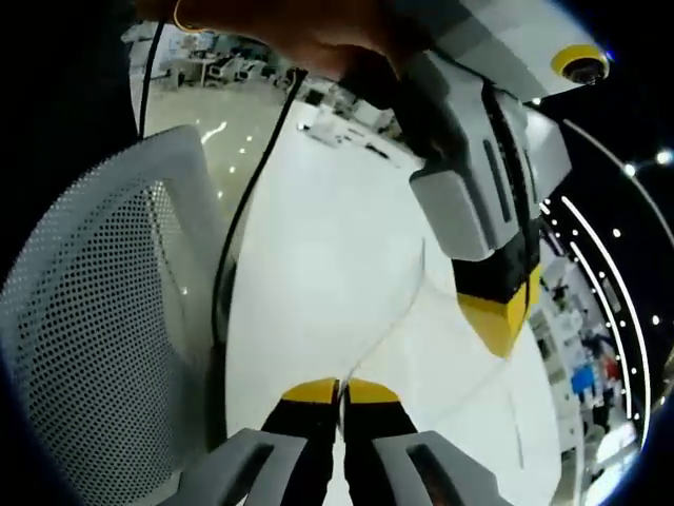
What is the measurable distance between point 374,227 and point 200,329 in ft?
1.254

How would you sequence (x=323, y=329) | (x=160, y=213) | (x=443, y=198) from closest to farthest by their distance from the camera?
(x=443, y=198), (x=160, y=213), (x=323, y=329)

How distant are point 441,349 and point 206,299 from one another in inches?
13.99

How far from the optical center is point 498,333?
0.077m

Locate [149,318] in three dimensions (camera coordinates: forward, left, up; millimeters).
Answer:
(119, 141, -36)

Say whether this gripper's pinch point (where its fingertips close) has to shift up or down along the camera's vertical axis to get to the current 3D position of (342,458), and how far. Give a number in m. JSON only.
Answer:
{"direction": "down", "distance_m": 0.130}

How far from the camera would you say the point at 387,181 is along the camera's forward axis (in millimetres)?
739

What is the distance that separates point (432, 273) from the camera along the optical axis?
47.6cm

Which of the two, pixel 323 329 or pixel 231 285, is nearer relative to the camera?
pixel 231 285

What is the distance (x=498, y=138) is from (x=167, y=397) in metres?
0.262

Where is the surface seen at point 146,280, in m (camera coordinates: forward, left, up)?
(0.120, 0.142, -0.008)

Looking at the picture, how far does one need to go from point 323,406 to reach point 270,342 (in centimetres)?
14.8

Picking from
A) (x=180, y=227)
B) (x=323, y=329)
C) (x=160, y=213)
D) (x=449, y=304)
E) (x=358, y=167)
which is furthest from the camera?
(x=358, y=167)

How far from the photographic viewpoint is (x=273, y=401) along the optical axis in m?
0.174

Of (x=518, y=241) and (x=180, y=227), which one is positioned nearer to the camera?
(x=518, y=241)

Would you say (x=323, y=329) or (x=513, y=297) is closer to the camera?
(x=513, y=297)

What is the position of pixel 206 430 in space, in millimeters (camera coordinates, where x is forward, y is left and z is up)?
(130, 113, -138)

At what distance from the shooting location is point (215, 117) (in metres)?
2.112

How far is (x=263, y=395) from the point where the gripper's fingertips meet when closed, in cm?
10.8

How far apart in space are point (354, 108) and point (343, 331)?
5694 millimetres

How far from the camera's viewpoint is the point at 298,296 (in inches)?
10.31

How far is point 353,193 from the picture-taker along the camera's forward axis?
0.521 m

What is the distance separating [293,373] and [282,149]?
522mm

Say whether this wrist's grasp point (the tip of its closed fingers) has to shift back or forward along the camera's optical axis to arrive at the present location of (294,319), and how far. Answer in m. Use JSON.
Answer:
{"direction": "forward", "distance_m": 0.113}

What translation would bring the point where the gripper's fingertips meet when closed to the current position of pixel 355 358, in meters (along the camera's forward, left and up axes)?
(0.120, -0.009, -0.049)

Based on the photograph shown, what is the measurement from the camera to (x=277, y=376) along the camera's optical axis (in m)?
0.191

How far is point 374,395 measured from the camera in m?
0.086
